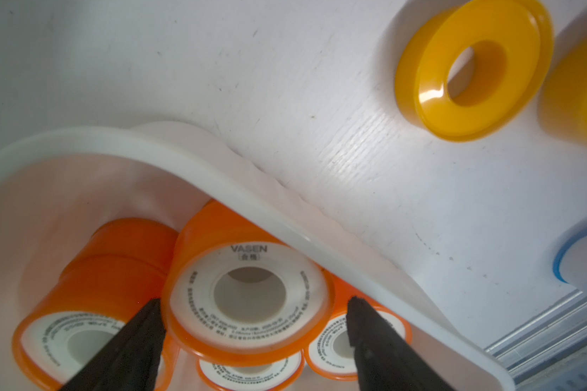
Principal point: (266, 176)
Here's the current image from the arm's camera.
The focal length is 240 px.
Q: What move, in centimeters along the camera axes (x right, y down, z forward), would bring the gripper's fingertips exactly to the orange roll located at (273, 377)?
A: (0.6, 7.8, 6.7)
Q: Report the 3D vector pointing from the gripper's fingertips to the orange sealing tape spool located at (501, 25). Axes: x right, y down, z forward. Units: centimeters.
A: (9.6, -10.7, 0.0)
